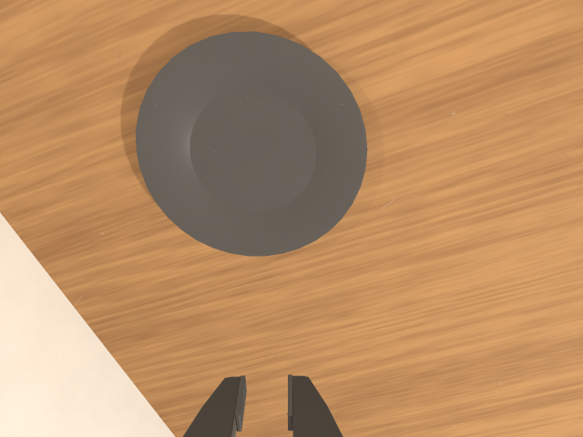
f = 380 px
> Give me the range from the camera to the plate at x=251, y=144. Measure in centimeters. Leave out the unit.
32.8
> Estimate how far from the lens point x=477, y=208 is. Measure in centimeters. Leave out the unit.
35.6
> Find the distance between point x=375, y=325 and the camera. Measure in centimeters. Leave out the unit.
42.2
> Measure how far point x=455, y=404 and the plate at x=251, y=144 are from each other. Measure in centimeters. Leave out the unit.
40.8
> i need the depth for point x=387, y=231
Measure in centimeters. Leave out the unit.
36.9
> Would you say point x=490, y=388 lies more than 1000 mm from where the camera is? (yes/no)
No
